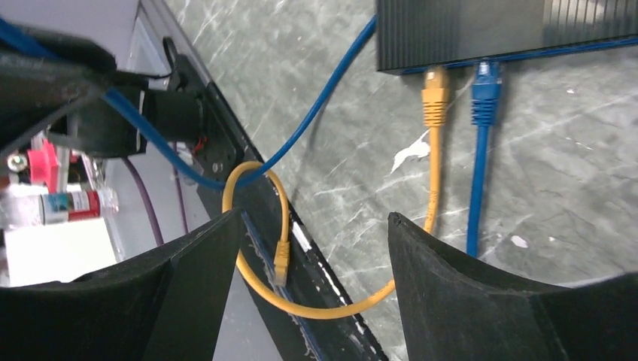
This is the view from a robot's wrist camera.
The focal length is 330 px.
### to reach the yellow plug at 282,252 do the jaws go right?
no

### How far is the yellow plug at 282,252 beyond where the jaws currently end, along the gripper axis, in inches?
around 2.5in

